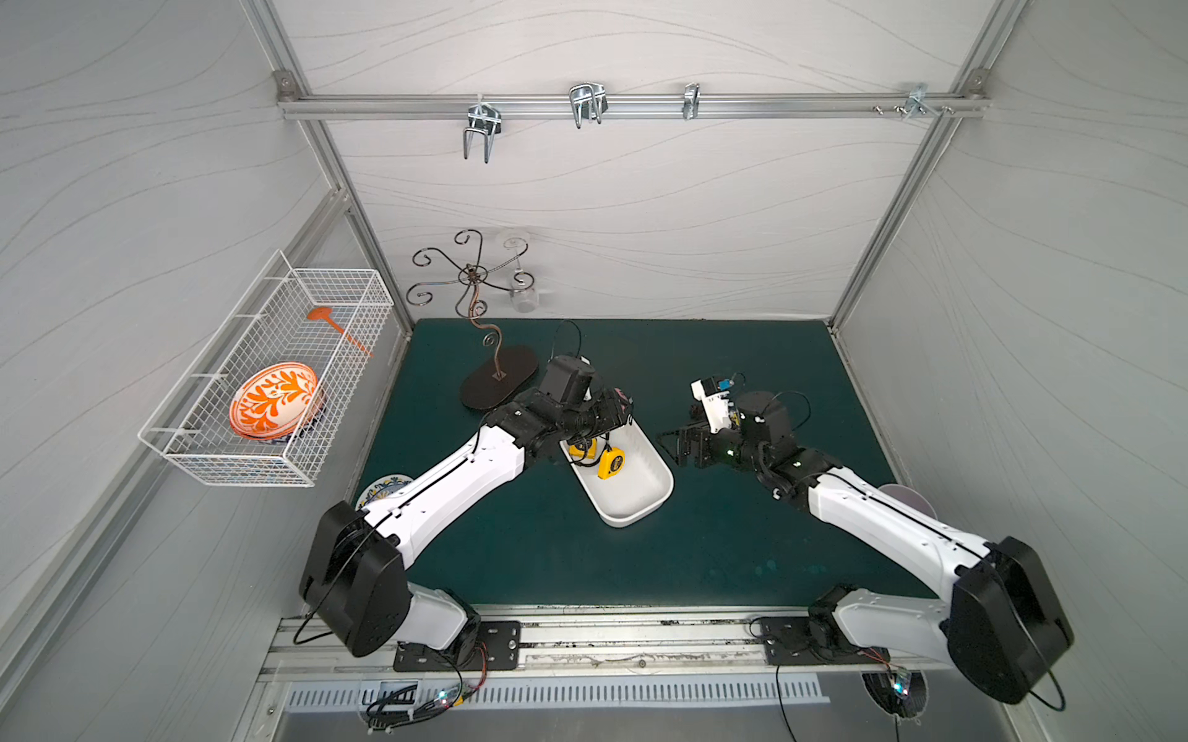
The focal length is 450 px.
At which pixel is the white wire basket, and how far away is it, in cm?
(270, 394), 64.7 cm
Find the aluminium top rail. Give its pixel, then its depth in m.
(293, 104), 0.780 m
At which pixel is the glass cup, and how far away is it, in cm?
(524, 297), 102.7 cm
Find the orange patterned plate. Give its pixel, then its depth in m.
(276, 400), 0.651 m
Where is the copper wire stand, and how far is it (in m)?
(515, 366), 1.088 m
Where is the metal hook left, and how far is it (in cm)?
(484, 119), 79.6 cm
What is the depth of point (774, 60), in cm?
78.7
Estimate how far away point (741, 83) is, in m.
0.81
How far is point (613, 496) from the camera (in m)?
0.91
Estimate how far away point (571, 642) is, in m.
0.76
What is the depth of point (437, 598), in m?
0.59
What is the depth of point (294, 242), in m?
0.81
